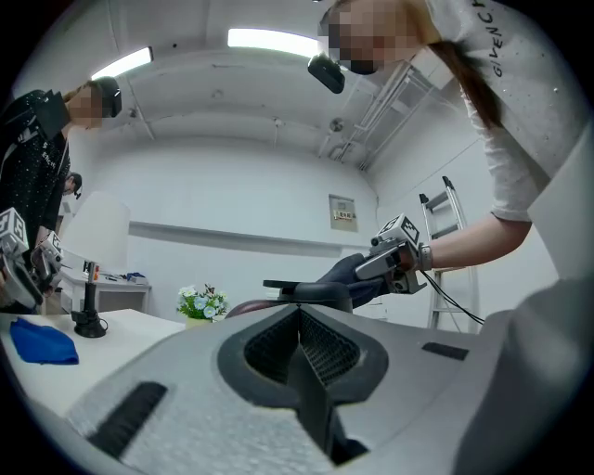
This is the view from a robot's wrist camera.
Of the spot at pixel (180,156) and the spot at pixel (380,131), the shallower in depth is the spot at pixel (180,156).
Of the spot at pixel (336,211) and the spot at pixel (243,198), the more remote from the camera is the spot at pixel (336,211).
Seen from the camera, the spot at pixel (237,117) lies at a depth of 5.5 feet.
